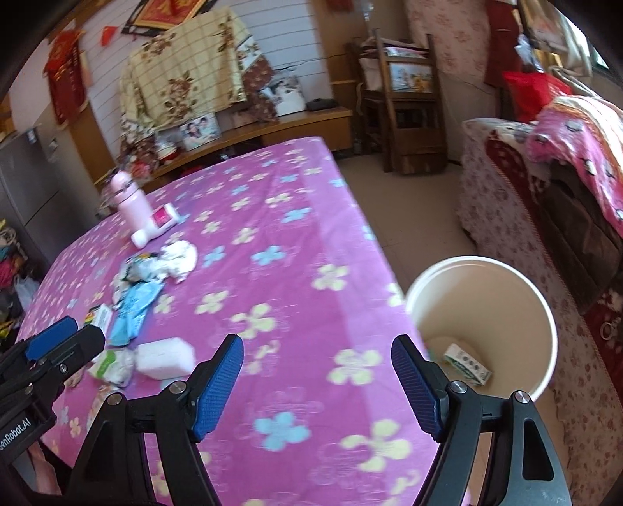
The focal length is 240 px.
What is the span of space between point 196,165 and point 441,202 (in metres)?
1.497

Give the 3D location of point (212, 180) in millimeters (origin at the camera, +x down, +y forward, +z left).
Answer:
(-265, 586, 283)

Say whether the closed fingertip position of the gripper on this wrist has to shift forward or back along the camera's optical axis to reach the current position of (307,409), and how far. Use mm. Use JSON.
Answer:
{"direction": "forward", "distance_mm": 45}

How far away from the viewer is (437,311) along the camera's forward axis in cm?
42.4

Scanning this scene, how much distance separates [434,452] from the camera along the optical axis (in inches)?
5.02

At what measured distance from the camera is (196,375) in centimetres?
7.8

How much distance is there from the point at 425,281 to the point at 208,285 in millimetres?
314

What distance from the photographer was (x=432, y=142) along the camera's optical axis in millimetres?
1114

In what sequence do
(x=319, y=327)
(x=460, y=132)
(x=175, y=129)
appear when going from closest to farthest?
(x=319, y=327) < (x=460, y=132) < (x=175, y=129)

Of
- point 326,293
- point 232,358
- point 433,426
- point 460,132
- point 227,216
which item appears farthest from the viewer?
point 460,132

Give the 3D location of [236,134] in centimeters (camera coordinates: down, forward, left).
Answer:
(-89.0, 125.4, 48.5)

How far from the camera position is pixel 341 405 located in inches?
6.78

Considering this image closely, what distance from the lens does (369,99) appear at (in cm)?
113.9

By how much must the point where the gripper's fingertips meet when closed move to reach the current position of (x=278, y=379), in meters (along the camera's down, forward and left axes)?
(0.054, 0.067, 0.032)

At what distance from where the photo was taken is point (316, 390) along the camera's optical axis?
0.606 feet

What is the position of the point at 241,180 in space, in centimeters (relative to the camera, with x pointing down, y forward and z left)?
(-23.0, 52.4, 17.2)

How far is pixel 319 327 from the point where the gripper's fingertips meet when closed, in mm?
97

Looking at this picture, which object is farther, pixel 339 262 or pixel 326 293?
pixel 339 262

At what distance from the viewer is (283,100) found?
1284mm

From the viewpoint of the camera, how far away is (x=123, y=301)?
0.923 ft

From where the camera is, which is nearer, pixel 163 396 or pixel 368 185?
pixel 163 396

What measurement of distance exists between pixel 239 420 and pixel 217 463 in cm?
4.8

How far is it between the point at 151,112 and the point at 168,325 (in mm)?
1697

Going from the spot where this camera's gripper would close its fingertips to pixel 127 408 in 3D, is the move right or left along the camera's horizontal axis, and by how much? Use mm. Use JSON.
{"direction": "left", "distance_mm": 66}

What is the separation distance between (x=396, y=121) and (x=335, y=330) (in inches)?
51.12

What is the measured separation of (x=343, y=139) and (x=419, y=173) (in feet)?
1.681

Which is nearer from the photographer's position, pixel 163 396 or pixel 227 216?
pixel 163 396
